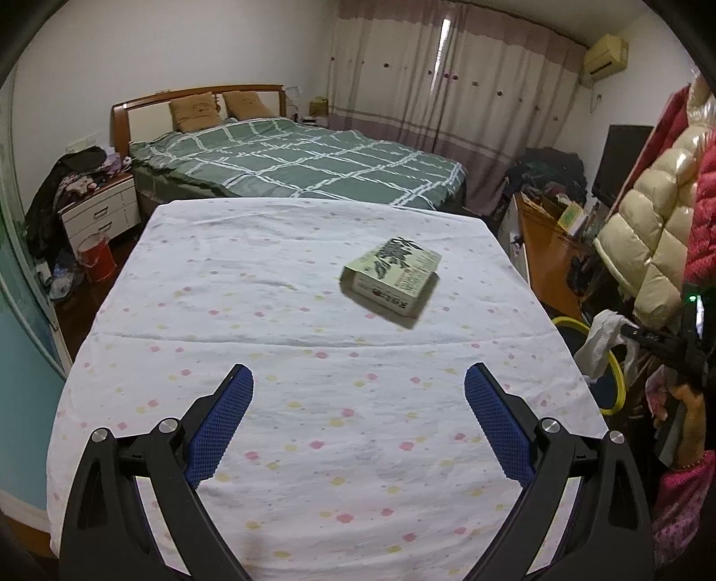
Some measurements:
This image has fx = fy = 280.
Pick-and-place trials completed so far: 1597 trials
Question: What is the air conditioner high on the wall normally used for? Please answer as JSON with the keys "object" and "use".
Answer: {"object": "air conditioner", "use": "cooling or heating the air in a room"}

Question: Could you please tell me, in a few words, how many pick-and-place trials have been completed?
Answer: 1597 trials

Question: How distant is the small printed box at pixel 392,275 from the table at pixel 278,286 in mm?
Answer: 131 millimeters.

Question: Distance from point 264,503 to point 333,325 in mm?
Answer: 182 millimeters.

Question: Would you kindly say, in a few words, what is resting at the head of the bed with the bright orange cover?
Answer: Brown pillows, but the cover is green.

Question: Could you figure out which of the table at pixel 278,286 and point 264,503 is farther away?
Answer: The table at pixel 278,286.

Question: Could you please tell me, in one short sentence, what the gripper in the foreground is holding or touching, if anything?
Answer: The foreground gripper is open and isn't holding anything.

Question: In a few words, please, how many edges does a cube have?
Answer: Twelve edges

